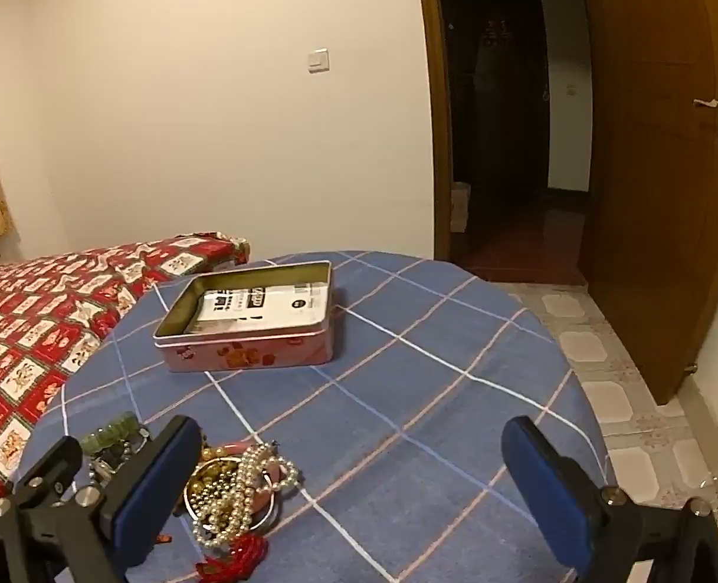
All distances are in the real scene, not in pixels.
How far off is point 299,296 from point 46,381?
1.306 feet

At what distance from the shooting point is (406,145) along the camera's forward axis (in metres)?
1.41

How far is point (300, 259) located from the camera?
58.0cm

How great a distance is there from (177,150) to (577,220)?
9.502ft

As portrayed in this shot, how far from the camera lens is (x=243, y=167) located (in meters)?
1.54

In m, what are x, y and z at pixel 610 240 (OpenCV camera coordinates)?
(1.132, -0.248, 1.329)

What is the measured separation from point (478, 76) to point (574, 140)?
3.328 ft

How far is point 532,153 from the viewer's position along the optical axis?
2700mm

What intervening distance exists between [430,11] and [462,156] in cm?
179.9

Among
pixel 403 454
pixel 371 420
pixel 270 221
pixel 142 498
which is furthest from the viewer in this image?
pixel 270 221

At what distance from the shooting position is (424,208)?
1.53m

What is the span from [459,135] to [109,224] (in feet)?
8.71

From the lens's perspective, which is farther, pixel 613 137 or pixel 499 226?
pixel 499 226

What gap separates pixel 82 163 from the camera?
1.59 m

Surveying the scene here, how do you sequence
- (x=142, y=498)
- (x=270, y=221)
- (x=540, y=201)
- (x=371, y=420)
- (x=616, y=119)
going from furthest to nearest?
(x=540, y=201)
(x=270, y=221)
(x=616, y=119)
(x=371, y=420)
(x=142, y=498)

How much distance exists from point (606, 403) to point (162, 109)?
222.8 cm

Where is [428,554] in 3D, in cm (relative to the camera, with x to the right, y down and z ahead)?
(4.4, 16.0, 17.6)

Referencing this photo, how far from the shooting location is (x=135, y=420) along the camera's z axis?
27.6 cm

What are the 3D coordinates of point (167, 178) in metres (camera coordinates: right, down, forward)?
(-0.966, -0.595, 1.599)

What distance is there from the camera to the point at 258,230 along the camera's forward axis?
1.69 m

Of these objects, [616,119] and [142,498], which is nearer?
[142,498]

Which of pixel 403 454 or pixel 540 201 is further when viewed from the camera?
pixel 540 201

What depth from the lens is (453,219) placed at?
2.18 m
